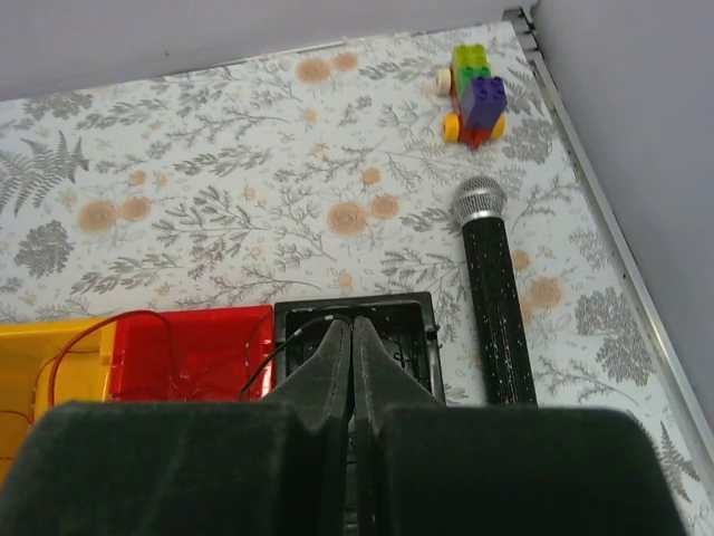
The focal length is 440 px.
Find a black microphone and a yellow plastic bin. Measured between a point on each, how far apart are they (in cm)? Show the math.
Black microphone: pixel (480, 203), depth ~ 39.5 cm
Yellow plastic bin: pixel (30, 346), depth ~ 35.8 cm
Gap across the image ~ 40.0 cm
Depth gap = 39.5 - 35.8 = 3.7 cm
Straight-line distance = sqrt(gap across the image**2 + depth gap**2) = sqrt(40.0**2 + 3.7**2) = 40.2 cm
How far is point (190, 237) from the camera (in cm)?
44.4
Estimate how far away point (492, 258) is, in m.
0.384
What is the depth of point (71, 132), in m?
0.497
